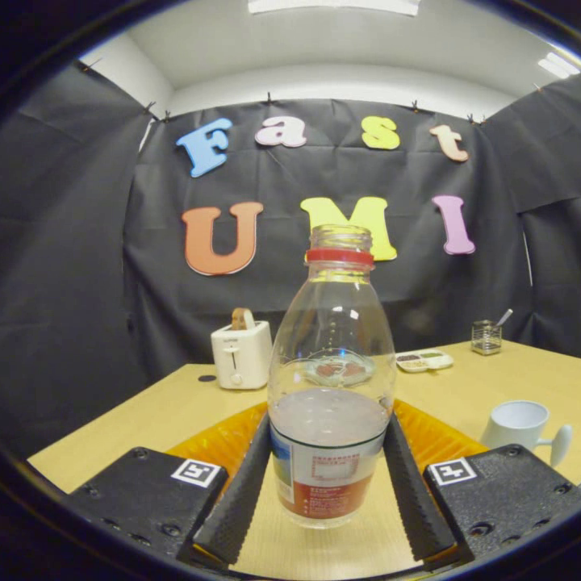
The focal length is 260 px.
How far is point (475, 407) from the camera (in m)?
0.391
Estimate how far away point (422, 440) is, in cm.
9.2
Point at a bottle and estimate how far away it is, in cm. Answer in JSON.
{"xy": [331, 368], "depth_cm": 10.0}
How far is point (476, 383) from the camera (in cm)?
49.4
